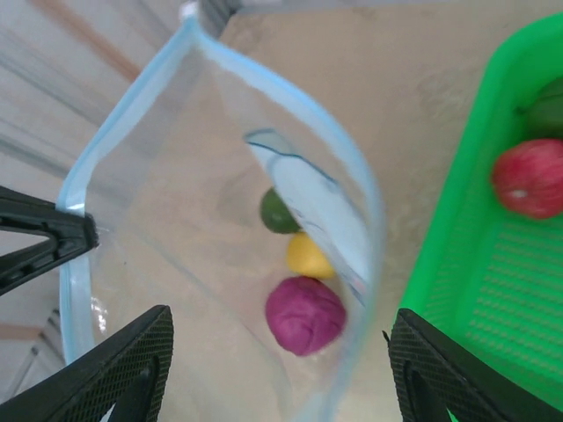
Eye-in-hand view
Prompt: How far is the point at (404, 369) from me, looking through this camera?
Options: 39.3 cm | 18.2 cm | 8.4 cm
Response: 8.4 cm

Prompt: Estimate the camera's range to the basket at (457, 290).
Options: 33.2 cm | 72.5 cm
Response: 33.2 cm

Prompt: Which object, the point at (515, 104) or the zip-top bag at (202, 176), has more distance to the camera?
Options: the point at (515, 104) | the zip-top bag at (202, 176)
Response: the zip-top bag at (202, 176)

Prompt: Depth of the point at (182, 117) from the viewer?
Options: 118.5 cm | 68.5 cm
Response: 68.5 cm

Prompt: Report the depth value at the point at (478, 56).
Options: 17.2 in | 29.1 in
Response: 17.2 in

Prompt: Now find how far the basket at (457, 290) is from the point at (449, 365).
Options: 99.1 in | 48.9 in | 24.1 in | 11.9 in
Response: 11.9 in

